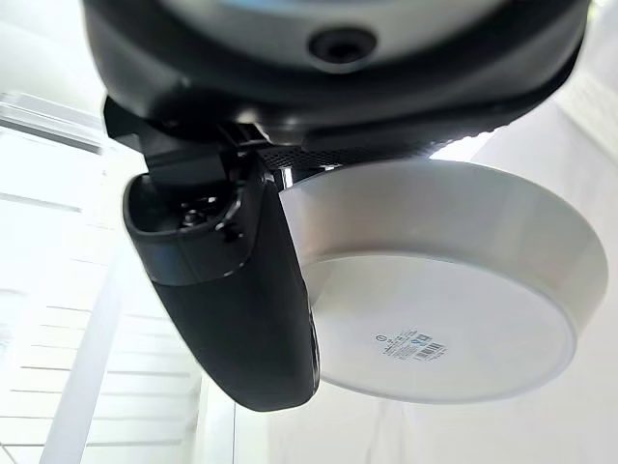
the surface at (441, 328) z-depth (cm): 13.0
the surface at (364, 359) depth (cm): 16.3
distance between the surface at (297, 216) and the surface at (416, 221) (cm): 4.2
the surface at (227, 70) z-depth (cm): 4.6
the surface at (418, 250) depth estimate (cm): 9.8
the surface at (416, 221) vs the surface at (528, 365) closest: surface at (416, 221)
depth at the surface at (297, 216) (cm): 11.0
